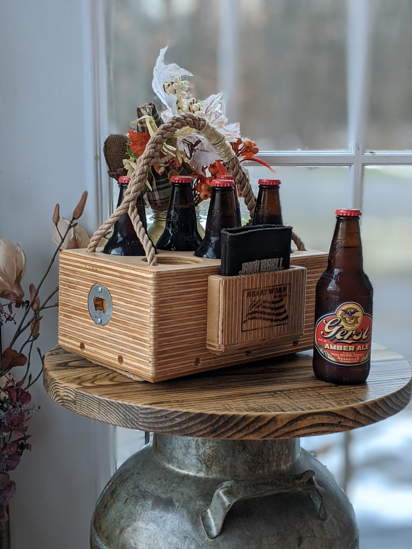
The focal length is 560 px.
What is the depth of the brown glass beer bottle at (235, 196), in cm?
106.9
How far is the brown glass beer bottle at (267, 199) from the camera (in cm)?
102.3
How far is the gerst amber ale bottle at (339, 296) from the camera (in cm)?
86.2
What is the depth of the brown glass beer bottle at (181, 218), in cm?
104.5
